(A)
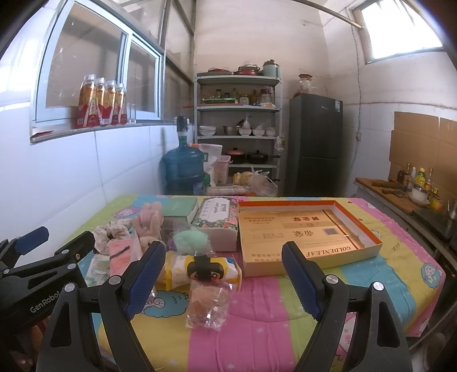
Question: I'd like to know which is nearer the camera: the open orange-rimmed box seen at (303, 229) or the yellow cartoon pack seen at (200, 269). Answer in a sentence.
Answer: In the depth comparison of the open orange-rimmed box seen at (303, 229) and the yellow cartoon pack seen at (200, 269), the closer one is the yellow cartoon pack.

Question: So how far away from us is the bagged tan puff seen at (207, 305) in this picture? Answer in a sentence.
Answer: The range from the camera to the bagged tan puff seen at (207, 305) is 0.176 metres.

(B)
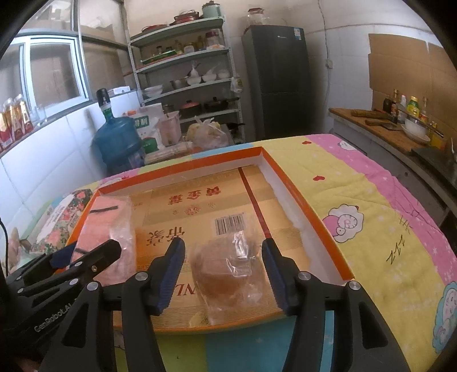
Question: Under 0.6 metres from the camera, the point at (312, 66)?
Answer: no

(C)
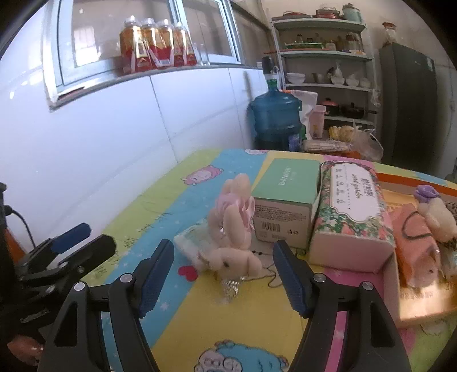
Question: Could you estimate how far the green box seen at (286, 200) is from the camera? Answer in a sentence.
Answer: The distance from the camera to the green box seen at (286, 200) is 0.153 metres.

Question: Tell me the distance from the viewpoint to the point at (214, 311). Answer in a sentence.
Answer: The distance between the camera and the point at (214, 311) comes out to 0.144 metres.

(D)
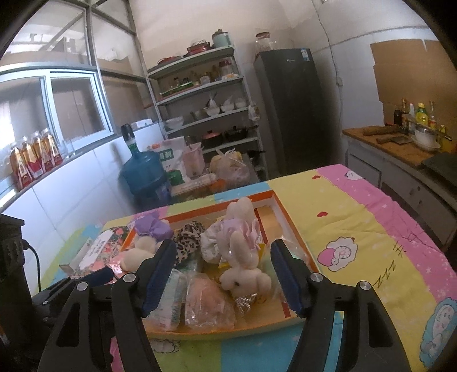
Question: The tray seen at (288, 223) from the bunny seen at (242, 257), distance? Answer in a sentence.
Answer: Taking depth into account, the tray seen at (288, 223) and the bunny seen at (242, 257) are 0.117 metres apart.

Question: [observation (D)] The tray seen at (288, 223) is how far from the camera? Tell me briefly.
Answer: The depth of the tray seen at (288, 223) is 0.240 metres.

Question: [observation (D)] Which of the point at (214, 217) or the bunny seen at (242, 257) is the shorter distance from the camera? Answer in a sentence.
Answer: Comparing the point at (214, 217) and the bunny seen at (242, 257), the smaller distance from the camera belongs to the bunny seen at (242, 257).

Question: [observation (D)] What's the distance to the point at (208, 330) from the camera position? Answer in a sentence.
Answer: From the look of it, the point at (208, 330) is 0.129 metres from the camera.

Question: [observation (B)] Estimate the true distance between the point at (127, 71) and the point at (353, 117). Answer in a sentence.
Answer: In the real scene, the point at (127, 71) and the point at (353, 117) are separated by 2.206 metres, point to point.

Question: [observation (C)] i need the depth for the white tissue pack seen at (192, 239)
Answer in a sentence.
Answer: The z-distance from the camera to the white tissue pack seen at (192, 239) is 0.190 metres.

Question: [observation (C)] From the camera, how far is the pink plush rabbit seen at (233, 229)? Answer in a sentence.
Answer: The pink plush rabbit seen at (233, 229) lies at roughly 0.146 metres from the camera.

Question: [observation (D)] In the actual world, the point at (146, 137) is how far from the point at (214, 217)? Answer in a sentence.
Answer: The distance separating the point at (146, 137) and the point at (214, 217) is roughly 1.359 metres.

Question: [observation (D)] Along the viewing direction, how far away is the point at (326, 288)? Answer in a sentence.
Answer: The point at (326, 288) has a depth from the camera of 0.062 metres.

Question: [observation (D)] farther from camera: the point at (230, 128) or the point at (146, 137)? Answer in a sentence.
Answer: As for the point at (230, 128) and the point at (146, 137), the farther away is the point at (230, 128).

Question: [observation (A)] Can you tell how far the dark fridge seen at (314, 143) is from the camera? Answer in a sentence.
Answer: The distance between the lens and the dark fridge seen at (314, 143) is 1.717 metres.

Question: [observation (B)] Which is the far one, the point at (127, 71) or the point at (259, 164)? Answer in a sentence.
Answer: Checking the point at (127, 71) against the point at (259, 164), the farther from the camera turns out to be the point at (127, 71).

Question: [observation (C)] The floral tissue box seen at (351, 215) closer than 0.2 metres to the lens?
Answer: yes

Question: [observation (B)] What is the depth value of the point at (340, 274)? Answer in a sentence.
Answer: Measured from the camera, the point at (340, 274) is 0.102 metres away.

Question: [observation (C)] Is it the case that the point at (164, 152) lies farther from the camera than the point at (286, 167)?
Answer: yes

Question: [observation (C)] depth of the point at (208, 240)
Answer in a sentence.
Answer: Measured from the camera, the point at (208, 240) is 0.183 metres away.

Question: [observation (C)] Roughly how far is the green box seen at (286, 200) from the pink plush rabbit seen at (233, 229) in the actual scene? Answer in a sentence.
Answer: In the real scene, the green box seen at (286, 200) and the pink plush rabbit seen at (233, 229) are separated by 0.054 metres, point to point.

